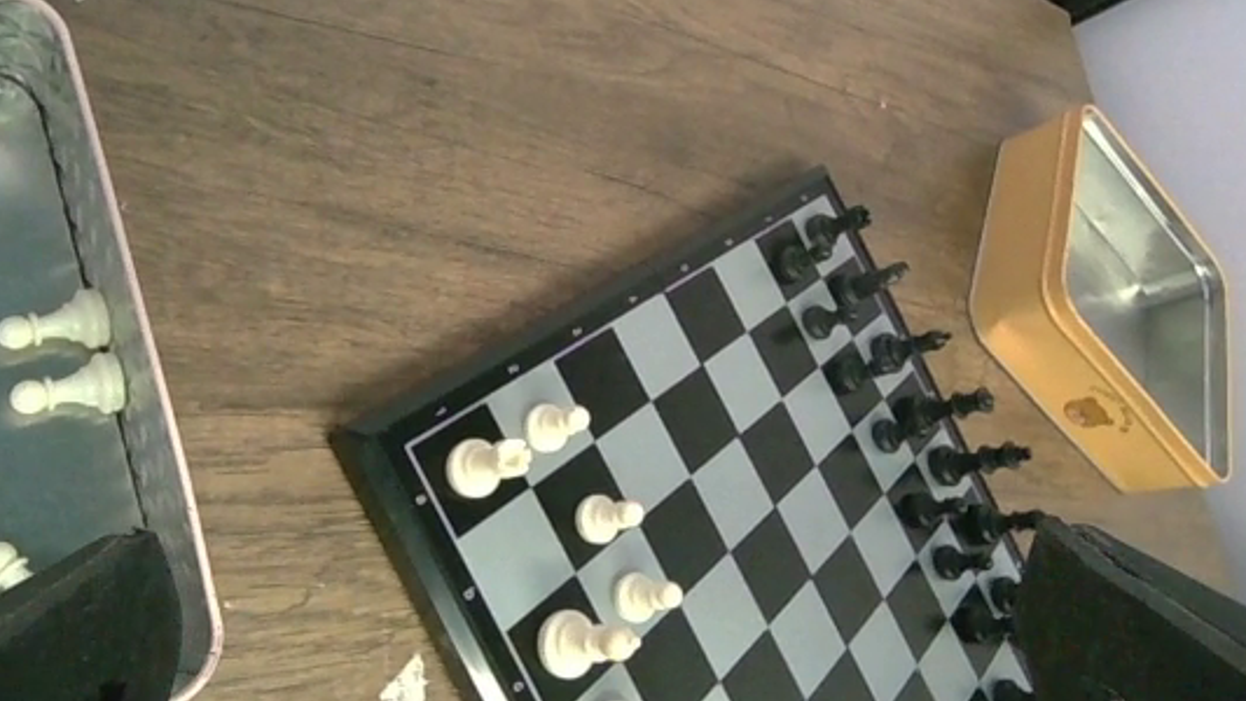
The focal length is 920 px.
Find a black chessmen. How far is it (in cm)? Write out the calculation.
Position in the image: (950, 463)
Opposite edges: (929, 467), (1025, 461)
Size in pixels = √((1025 − 929)² + (467 − 461)²) = 96 px
Physical size ≈ 4.1 cm
Depth = focal length × physical size / size in pixels = 920 × 4.1 / 96 = 39.3 cm
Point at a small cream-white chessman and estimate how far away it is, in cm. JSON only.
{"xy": [82, 323], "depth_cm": 23.4}
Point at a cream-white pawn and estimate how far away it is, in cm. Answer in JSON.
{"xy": [99, 389], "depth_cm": 23.2}
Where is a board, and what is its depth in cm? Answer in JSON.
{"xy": [821, 664], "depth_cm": 35.0}
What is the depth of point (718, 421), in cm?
35.8
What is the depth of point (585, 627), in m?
0.283
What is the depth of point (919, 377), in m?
0.448
